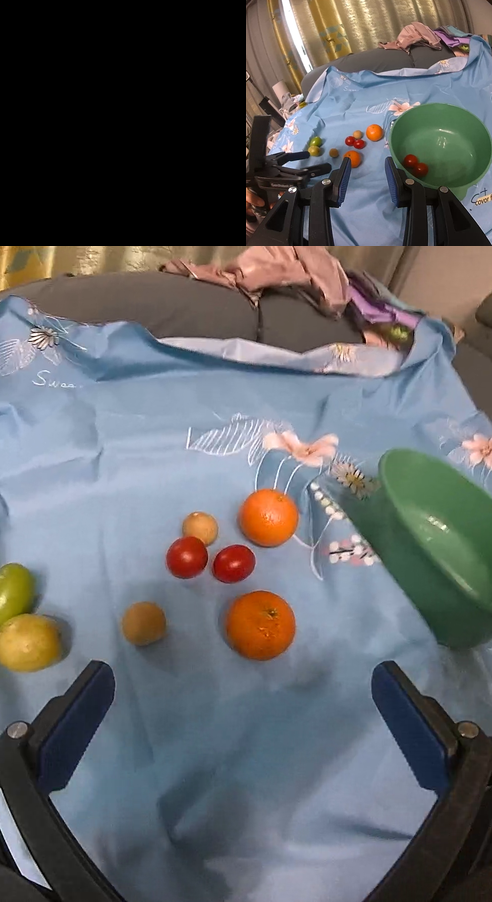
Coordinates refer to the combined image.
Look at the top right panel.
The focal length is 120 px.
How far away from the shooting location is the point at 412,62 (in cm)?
56.0

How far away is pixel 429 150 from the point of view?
0.770 ft

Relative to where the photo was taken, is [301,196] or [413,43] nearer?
[301,196]

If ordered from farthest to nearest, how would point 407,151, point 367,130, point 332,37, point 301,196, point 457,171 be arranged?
point 332,37 > point 367,130 > point 407,151 > point 457,171 > point 301,196

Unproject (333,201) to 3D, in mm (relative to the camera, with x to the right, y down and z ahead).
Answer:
(-22, 49, 59)

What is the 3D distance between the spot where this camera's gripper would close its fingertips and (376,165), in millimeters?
133

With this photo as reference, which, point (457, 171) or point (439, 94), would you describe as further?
point (439, 94)

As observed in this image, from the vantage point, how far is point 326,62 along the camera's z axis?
1017 mm

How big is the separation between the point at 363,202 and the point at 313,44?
125.0cm

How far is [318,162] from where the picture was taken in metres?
0.305

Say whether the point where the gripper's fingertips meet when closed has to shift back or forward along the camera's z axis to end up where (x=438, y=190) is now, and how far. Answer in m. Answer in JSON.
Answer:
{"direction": "back", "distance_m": 0.065}

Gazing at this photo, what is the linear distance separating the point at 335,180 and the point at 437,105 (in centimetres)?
26.7

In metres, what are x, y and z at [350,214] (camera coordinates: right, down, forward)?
(-0.036, 0.173, 0.168)

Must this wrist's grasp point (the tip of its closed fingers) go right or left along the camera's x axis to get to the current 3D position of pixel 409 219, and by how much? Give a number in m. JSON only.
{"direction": "right", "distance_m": 0.021}

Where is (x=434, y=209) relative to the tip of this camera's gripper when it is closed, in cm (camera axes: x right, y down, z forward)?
(4.5, 1.5, -7.2)

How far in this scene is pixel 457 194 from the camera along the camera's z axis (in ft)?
0.304

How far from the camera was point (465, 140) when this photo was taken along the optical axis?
7.96 inches

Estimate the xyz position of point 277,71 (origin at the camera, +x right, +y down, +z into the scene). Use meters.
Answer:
(-1.079, -0.641, 0.963)

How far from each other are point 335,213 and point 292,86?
141.9cm

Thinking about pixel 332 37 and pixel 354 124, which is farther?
pixel 332 37

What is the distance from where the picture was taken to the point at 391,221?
0.448 feet

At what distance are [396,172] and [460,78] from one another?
0.605 metres

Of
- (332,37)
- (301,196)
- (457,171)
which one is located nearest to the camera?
(301,196)

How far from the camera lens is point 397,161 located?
0.154m

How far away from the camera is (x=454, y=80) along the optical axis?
41.6 centimetres

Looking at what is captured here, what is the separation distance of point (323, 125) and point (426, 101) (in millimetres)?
394

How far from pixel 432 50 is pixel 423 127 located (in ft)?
1.719
